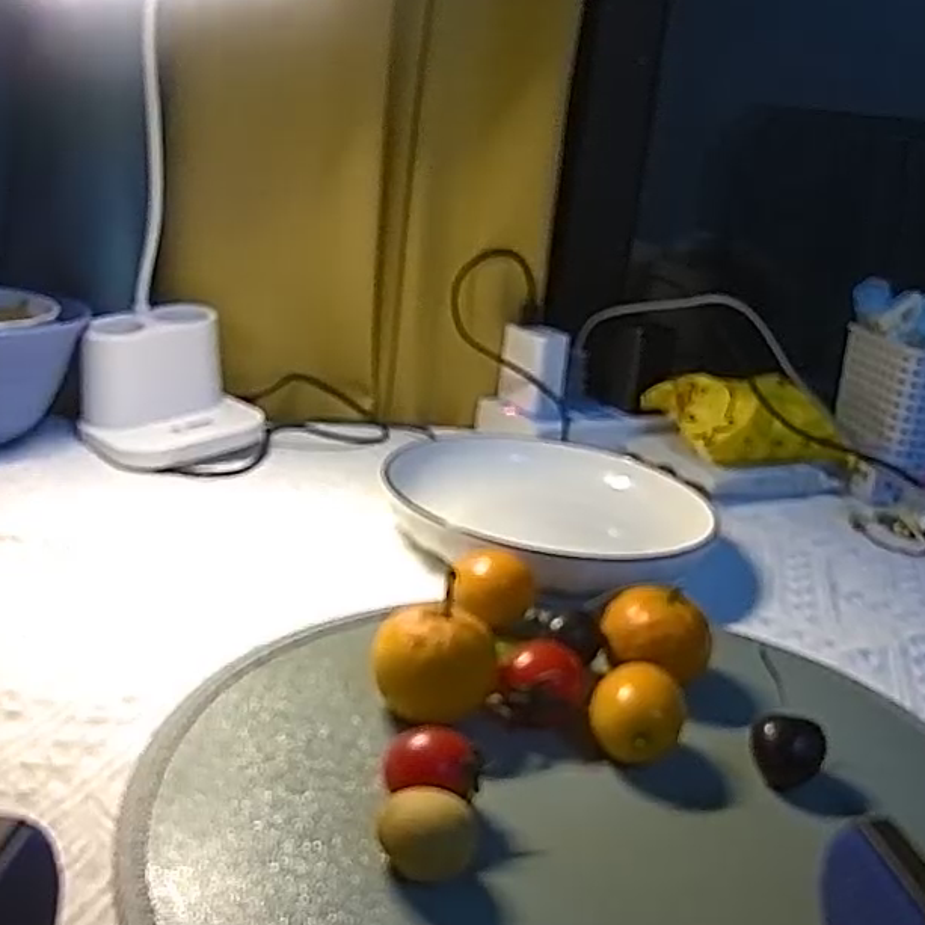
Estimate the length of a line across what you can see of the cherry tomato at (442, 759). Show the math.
Real span ≈ 2.8 cm
Edges: (384, 756), (480, 762)
Span in the image = √((480 − 384)² + (762 − 756)²) = 96 px
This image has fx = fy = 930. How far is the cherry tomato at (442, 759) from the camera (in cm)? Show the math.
Distance = focal length × real span / span in the image = 930 × 2.8 / 96 = 27.1 cm
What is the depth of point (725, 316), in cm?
64.9
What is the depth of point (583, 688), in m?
0.323
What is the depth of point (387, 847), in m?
0.239
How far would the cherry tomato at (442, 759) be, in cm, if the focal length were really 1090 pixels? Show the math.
Distance = focal length × real span / span in the image = 1090 × 2.8 / 96 = 31.8 cm
